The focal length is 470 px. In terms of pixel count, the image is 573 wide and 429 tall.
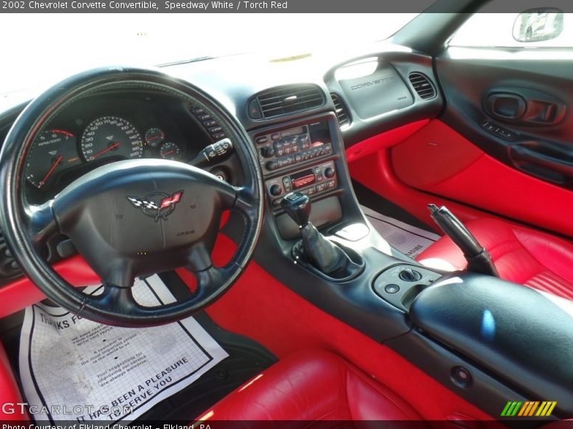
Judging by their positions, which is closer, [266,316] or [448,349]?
[448,349]

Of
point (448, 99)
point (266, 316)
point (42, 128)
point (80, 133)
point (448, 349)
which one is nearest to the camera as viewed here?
point (42, 128)

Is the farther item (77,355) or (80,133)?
(77,355)

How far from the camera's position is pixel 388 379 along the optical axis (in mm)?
1086

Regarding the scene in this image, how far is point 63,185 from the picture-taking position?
3.59 feet

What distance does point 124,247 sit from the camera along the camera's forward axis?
0.84m

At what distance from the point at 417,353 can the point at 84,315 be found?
659 millimetres

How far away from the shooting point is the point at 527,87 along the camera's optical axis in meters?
1.74

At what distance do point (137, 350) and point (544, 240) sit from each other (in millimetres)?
1424

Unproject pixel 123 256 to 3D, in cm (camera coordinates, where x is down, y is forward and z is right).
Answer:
(8, 84, -29)

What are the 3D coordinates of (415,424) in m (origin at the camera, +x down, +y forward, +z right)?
(0.45, 0.99, 0.27)

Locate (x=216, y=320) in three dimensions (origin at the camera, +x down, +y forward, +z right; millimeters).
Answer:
(367, 1622, -243)

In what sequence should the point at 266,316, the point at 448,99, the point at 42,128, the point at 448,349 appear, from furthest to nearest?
the point at 448,99 > the point at 266,316 > the point at 448,349 > the point at 42,128

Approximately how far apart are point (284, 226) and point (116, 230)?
0.62 m

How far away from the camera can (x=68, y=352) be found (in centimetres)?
150

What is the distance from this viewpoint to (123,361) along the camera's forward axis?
59.2 inches

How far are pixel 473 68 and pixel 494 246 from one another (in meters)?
0.73

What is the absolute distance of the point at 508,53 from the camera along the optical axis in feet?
5.95

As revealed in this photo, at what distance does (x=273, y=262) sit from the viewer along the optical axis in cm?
131

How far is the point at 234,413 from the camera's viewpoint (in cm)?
102

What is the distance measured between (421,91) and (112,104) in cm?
127

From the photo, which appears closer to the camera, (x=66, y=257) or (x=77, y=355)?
(x=66, y=257)

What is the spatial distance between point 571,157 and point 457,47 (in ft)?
2.15
